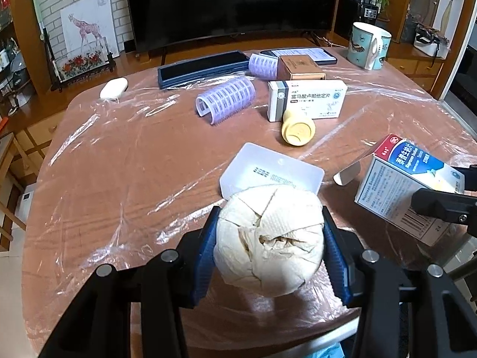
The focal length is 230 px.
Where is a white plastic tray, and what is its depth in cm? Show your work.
Location: (271, 172)
Endpoints: (224, 171), (316, 166)
Size in the image = sqrt((316 - 224)**2 + (171 - 166)**2) = 92 px
True size ~ 8.2 cm
Distance from the camera = focal length * true size / size in the image = 230 * 8.2 / 92 = 20.5 cm
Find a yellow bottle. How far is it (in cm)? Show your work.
Location: (297, 132)
Endpoints: (294, 146), (301, 112)
Size in the image = sqrt((301 - 294)**2 + (146 - 112)**2) = 35 px
True size ~ 3.8 cm
Distance from the camera = focal length * true size / size in the image = 230 * 3.8 / 35 = 25.0 cm
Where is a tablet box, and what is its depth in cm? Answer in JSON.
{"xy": [408, 183], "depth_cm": 13.0}
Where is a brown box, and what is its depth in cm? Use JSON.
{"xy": [300, 66], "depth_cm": 26.6}
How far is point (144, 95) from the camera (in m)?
0.310
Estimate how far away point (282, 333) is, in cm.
12.8
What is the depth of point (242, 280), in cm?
8.5
